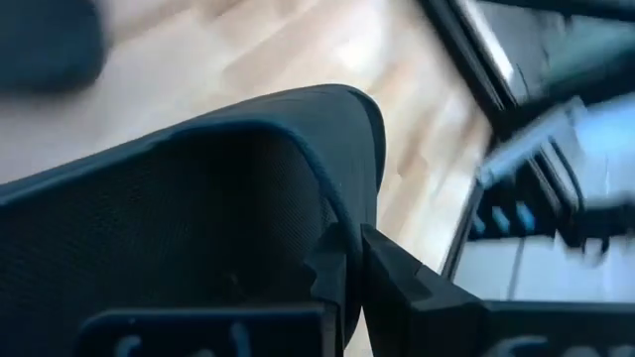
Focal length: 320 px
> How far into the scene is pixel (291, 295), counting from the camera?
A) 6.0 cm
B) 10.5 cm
A)
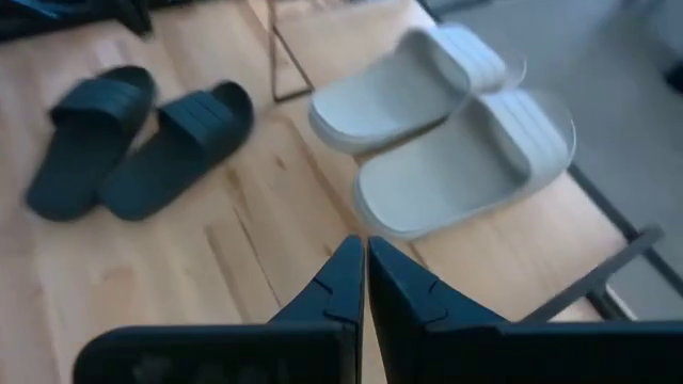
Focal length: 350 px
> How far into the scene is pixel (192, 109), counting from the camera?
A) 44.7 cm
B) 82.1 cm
A)
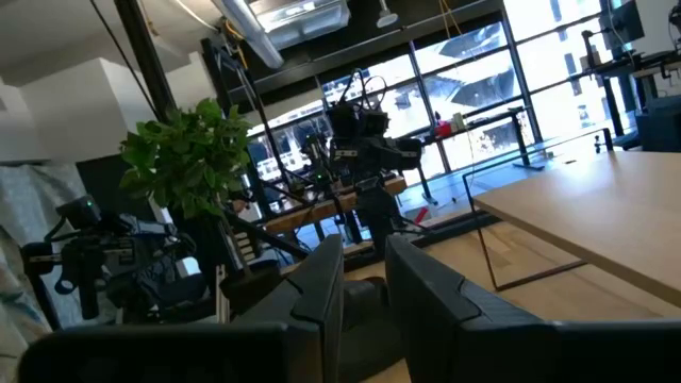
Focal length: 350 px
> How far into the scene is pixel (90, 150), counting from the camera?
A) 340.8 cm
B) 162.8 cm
A)
